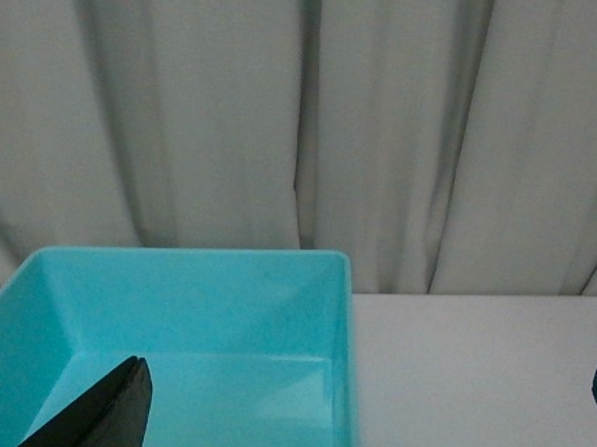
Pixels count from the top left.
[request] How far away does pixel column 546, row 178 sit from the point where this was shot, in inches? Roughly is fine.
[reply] approximately 18 in
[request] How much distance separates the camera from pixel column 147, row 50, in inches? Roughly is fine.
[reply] approximately 17 in
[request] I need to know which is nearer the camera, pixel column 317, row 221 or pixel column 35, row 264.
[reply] pixel column 35, row 264
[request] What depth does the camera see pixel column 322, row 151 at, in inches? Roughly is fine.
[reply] approximately 18 in
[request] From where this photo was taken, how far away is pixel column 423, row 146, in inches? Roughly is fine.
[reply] approximately 18 in
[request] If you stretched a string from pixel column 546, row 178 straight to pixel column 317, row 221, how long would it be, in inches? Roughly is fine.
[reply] approximately 8 in
